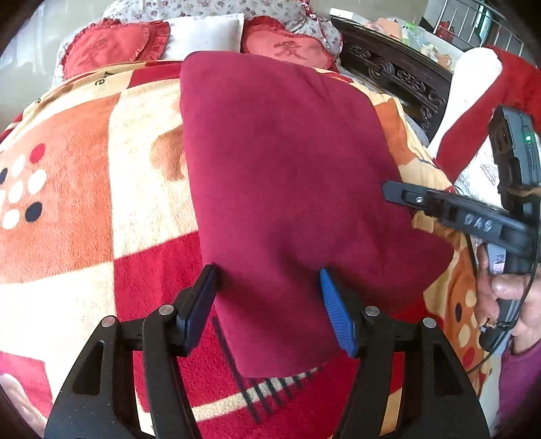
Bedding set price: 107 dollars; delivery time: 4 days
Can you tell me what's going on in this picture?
A dark red piece of fabric lies on a bed with a colorful patterned cover, while black gripper jaws reach in from below and a hand holds another black gripper on the right.
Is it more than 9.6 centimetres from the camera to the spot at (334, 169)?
yes
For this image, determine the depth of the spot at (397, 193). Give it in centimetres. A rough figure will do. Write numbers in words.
fifteen centimetres
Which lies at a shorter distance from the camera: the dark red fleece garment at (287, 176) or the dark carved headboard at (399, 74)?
the dark red fleece garment
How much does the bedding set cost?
107 dollars
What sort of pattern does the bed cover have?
It has a patchwork-like pattern of red, orange and cream blocks, with dots in places.
